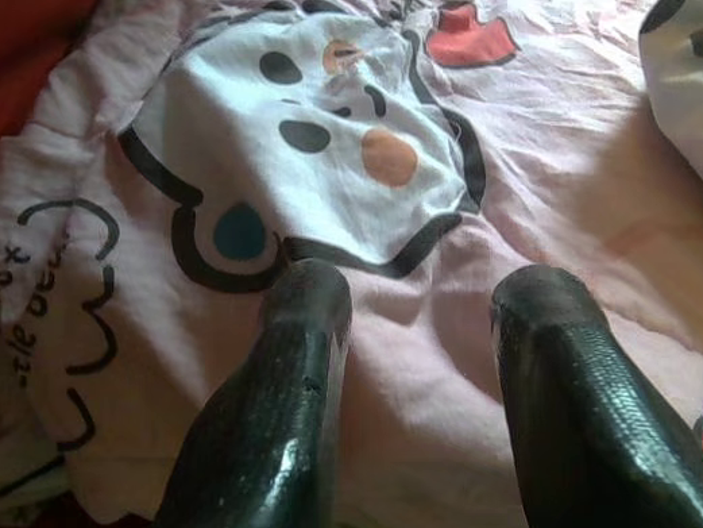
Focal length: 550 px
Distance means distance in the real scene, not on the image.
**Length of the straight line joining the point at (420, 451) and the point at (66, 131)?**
9.4 in.

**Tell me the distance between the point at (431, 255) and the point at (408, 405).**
2.4 in.

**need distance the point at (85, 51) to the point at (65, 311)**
6.6 in.

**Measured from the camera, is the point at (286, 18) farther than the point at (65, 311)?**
Yes.

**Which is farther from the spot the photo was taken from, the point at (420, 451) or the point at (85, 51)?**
The point at (85, 51).

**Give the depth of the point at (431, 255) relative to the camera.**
8.3 in.

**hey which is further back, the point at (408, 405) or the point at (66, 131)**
The point at (66, 131).

